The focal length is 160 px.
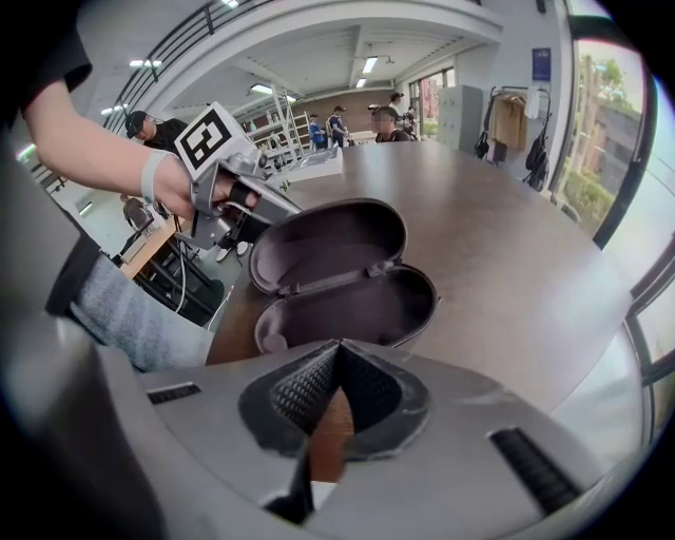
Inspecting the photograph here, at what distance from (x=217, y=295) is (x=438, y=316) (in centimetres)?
171.4

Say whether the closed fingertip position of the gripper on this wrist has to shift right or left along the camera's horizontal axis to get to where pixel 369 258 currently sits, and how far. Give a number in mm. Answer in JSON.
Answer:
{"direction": "right", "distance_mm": 38}

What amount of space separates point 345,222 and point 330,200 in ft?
0.667

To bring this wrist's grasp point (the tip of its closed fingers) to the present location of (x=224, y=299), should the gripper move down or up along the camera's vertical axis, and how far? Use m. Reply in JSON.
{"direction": "down", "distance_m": 0.245}

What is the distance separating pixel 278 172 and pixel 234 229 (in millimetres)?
3295

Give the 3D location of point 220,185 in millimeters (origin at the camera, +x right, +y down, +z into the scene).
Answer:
(-120, -82, 130)

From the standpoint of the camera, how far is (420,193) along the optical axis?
0.306 metres

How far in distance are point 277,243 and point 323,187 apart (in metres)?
0.303

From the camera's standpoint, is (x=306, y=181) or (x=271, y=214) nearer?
(x=271, y=214)

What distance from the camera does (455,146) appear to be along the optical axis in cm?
212.5

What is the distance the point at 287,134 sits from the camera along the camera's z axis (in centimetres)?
192.9

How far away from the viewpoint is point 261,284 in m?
0.158

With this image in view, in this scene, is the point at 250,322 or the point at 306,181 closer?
the point at 250,322

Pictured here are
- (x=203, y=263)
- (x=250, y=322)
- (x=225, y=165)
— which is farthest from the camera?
(x=203, y=263)

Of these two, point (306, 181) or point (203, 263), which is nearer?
point (306, 181)

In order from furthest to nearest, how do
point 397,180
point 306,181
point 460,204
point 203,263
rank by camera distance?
point 203,263, point 306,181, point 397,180, point 460,204

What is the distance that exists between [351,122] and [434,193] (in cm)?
546.1

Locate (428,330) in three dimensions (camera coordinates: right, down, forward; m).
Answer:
(0.085, 0.061, 0.134)

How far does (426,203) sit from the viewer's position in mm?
277

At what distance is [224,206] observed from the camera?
15.0cm

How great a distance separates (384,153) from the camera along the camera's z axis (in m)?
0.593

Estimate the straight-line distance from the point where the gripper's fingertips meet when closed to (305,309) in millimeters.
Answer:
55

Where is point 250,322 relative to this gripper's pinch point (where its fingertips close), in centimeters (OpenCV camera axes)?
(-9.7, 1.3, 6.0)

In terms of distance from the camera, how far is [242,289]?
202mm

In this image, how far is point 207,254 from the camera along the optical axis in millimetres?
1868

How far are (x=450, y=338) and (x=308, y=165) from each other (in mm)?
565

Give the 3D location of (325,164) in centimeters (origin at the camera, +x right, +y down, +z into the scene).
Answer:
(-4.5, -31.8, 44.7)
